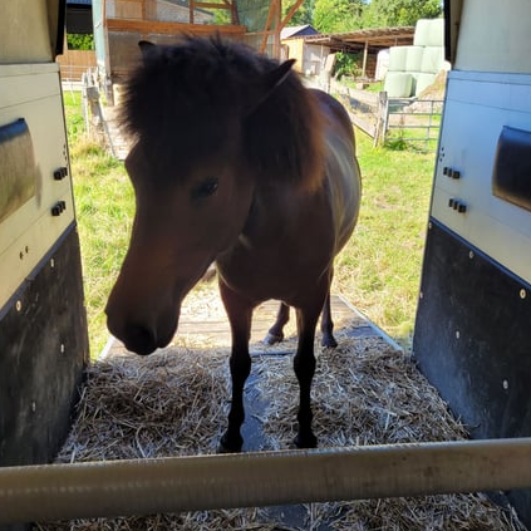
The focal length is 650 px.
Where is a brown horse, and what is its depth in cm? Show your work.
Position in the image: (234, 203)
Endpoints: (219, 42), (241, 445)
Span in the image = sqrt((241 - 219)^2 + (445 - 42)^2) = 404 px
True span ≈ 129.9 cm
Depth = focal length * true span / span in the image = 650 * 129.9 / 404 = 209.0 cm
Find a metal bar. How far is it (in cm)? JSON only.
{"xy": [261, 480], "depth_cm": 115.8}
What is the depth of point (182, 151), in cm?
186.7
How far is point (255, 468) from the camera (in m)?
1.162
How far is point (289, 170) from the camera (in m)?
2.161
